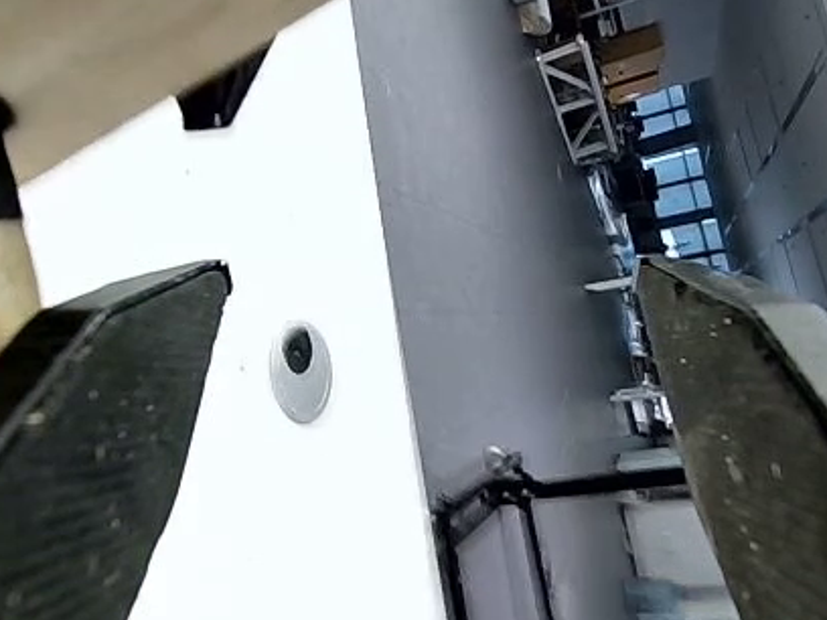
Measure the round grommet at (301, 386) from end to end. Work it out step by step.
Actual size ≈ 5.2 cm
Endpoints: (301, 323), (301, 422)
Size in the image = 422 - 323 = 99 px
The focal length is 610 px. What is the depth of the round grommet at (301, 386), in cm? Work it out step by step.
Distance = focal length × actual size / size in the image = 610 × 5.2 / 99 = 32.0 cm
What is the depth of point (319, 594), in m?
0.297
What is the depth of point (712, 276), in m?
0.083
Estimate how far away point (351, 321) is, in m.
0.381
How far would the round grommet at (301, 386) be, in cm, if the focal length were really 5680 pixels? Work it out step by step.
Distance = focal length × actual size / size in the image = 5680 × 5.2 / 99 = 298.3 cm
